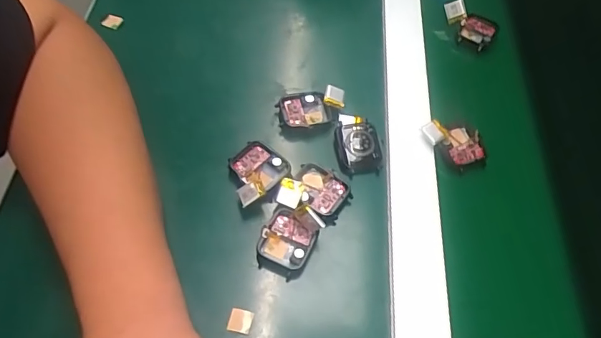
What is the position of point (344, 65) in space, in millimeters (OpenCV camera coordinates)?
(52, -122, 544)

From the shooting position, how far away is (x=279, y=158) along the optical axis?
370mm

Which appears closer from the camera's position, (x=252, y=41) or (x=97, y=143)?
(x=97, y=143)

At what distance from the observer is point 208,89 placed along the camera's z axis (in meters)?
0.42

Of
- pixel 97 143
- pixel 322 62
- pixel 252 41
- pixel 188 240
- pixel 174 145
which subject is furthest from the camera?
pixel 322 62

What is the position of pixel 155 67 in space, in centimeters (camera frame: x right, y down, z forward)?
(-13.5, -9.4, 42.7)

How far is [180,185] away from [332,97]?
14.9 cm

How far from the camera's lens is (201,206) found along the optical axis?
1.184ft

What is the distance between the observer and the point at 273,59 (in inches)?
17.38

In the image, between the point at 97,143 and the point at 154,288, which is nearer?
the point at 154,288

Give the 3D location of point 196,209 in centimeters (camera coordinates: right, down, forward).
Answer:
(-8.1, 3.1, 35.9)

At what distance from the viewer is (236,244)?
0.35 m

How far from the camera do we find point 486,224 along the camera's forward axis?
0.57m

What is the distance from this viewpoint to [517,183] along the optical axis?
0.54m

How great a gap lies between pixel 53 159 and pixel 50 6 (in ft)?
0.38

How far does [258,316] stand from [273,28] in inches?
11.33

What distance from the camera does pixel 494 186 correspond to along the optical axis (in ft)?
1.81

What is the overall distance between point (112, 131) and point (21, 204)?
94mm

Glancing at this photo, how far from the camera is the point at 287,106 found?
40.2cm

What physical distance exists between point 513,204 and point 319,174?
31.0 centimetres

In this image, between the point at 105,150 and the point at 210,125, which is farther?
the point at 210,125

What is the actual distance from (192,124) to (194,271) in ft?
0.43

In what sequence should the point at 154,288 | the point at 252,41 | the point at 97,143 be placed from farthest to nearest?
the point at 252,41, the point at 97,143, the point at 154,288
